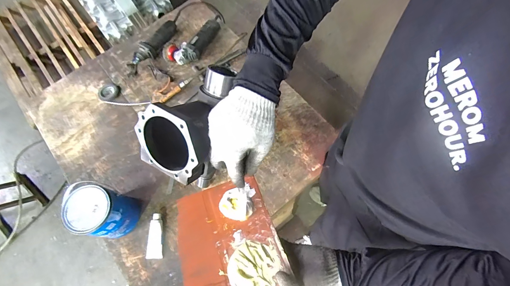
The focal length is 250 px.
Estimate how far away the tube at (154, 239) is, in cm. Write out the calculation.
Edge pixels: (154, 213), (154, 259)
True size ≈ 16.1 cm
Size in the image = 259 − 213 = 46 px
Depth = focal length × true size ÷ size in the image = 250 × 16.1 ÷ 46 = 87.5 cm
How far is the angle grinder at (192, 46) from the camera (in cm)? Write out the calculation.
Edge pixels: (166, 57), (222, 20)
True size ≈ 30.1 cm
Size in the image = √((222 − 166)² + (57 − 20)²) = 67 px
Depth = focal length × true size ÷ size in the image = 250 × 30.1 ÷ 67 = 112.3 cm
